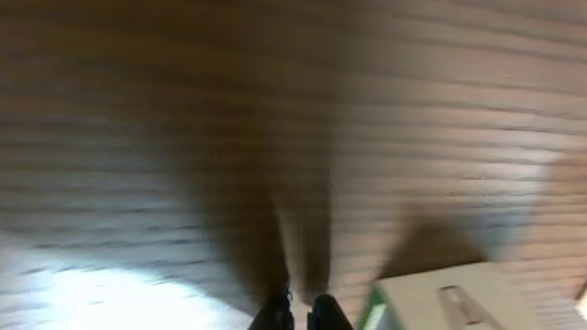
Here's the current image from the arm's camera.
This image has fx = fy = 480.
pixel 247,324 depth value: 98mm
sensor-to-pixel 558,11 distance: 72mm
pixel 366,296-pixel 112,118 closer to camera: pixel 112,118
